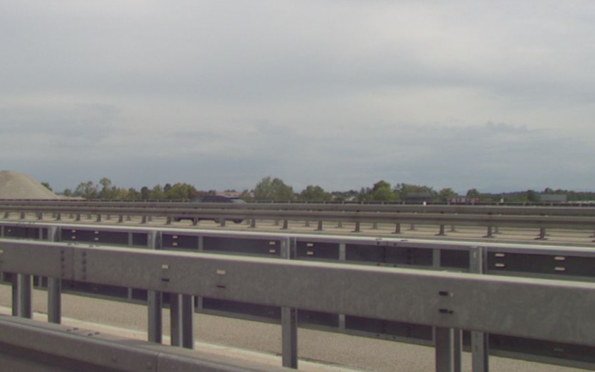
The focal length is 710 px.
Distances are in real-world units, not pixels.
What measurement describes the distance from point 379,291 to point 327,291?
2.50 feet

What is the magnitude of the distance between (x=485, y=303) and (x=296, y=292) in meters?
2.58

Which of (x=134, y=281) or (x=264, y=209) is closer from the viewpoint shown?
(x=134, y=281)

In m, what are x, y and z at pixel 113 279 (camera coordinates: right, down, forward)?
(-3.24, 1.62, 12.28)

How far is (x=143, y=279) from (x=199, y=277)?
39.5 inches

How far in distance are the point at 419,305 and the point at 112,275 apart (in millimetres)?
5835

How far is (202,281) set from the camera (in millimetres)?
12108

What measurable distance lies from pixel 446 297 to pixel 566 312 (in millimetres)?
1573

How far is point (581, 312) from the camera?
9.58m

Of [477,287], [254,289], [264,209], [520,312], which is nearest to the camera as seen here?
[477,287]

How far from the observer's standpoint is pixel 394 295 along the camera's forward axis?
10.8 metres

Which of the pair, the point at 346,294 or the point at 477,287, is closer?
the point at 477,287

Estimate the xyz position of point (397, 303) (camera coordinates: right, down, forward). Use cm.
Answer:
(131, 156, 1011)

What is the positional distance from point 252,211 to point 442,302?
15505 mm

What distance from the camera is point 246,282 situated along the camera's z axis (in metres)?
12.0

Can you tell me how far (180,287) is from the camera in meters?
11.4

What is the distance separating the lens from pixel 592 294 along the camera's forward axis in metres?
2.38

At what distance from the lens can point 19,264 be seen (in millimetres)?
14923

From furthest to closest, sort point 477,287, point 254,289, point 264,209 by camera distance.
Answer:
1. point 264,209
2. point 254,289
3. point 477,287

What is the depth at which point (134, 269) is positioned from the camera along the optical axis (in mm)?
13921

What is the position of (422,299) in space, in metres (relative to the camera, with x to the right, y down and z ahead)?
(1.69, 1.54, 10.42)

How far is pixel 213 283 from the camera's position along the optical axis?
471 inches

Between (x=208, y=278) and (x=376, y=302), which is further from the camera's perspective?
(x=208, y=278)
